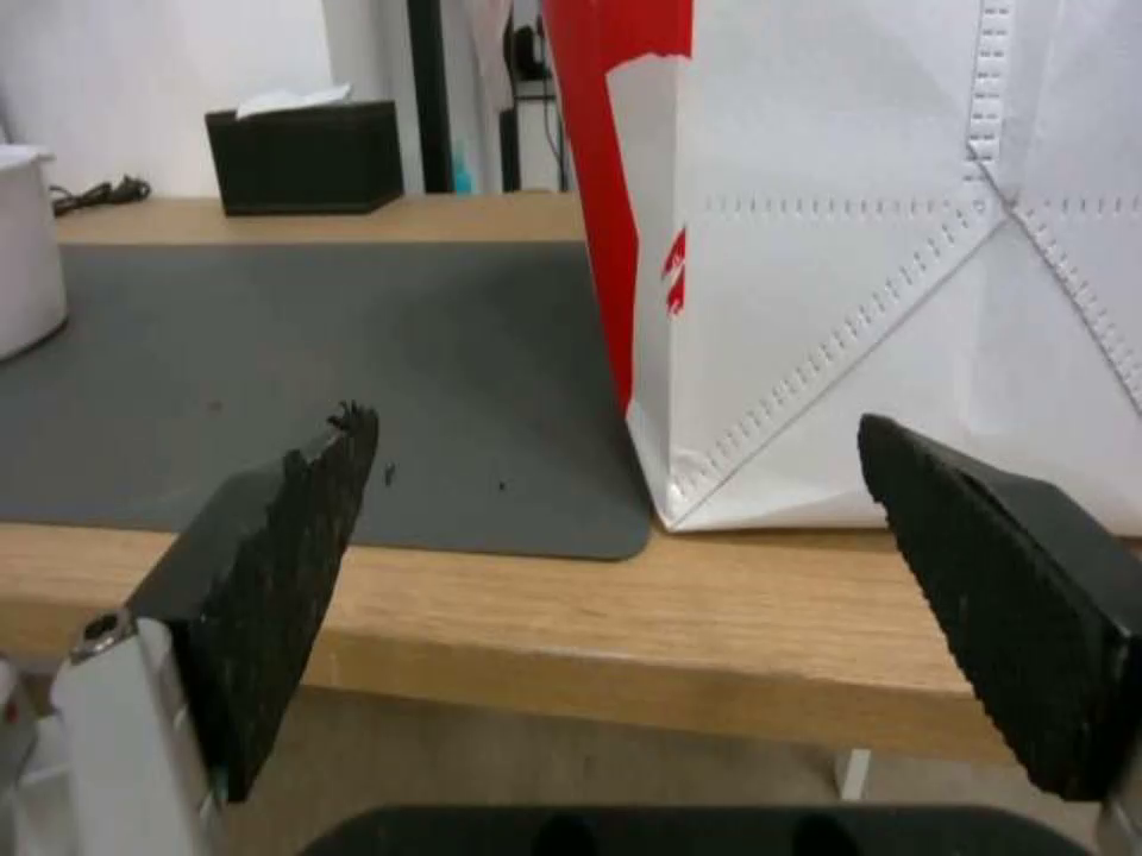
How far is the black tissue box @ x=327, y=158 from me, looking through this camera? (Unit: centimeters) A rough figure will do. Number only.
71
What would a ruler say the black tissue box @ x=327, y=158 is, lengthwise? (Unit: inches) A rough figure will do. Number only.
9
